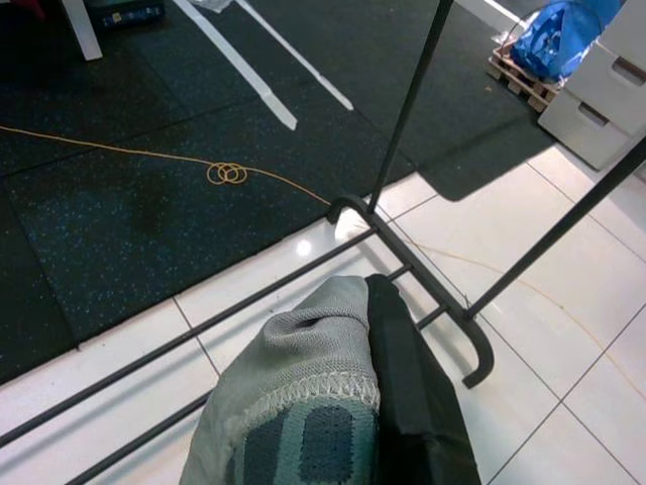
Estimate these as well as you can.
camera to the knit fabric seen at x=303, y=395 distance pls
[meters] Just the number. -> 0.078
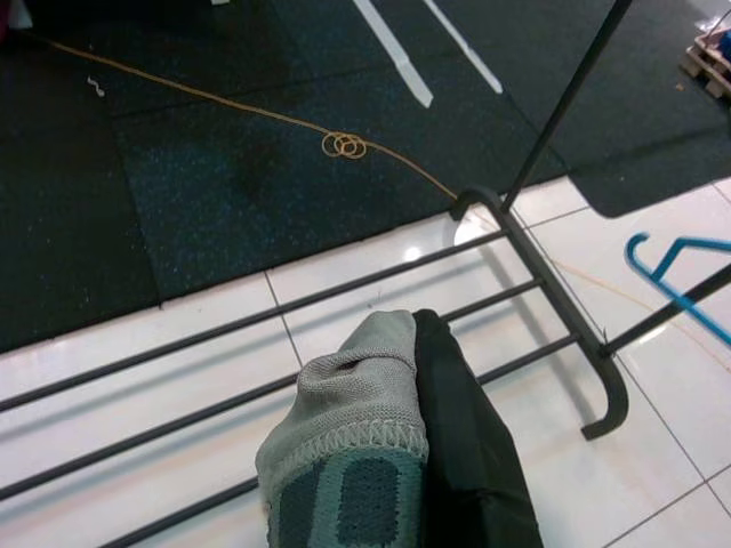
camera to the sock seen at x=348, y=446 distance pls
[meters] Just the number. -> 0.067
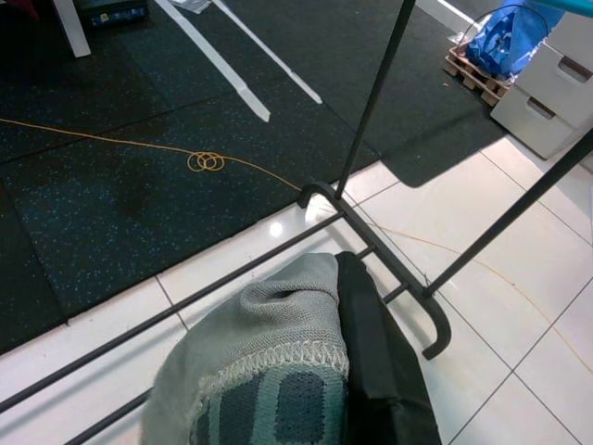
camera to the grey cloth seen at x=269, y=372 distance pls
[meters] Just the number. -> 0.065
